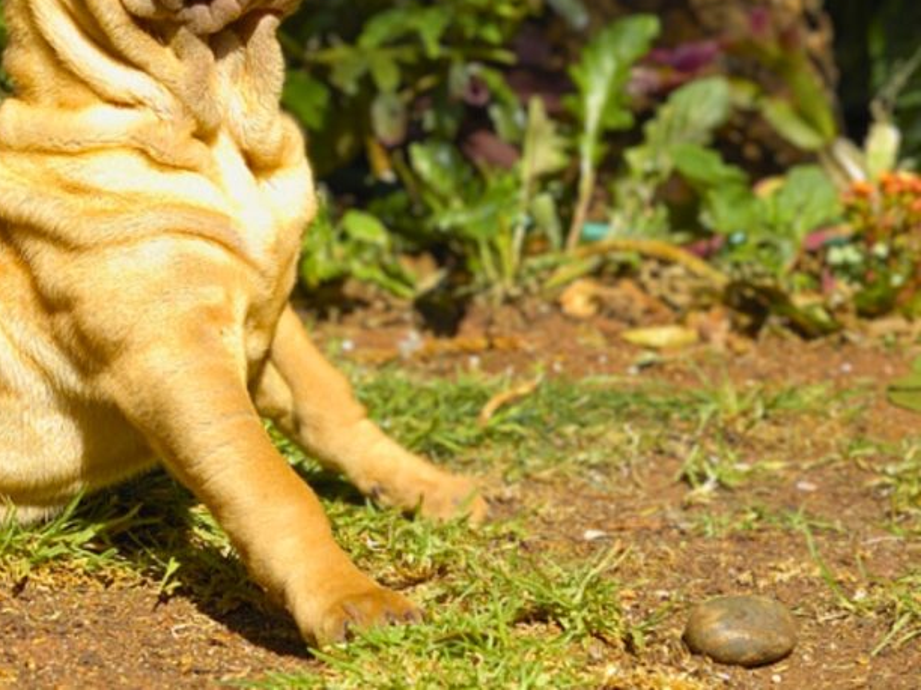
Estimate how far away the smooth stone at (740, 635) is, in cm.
394.7
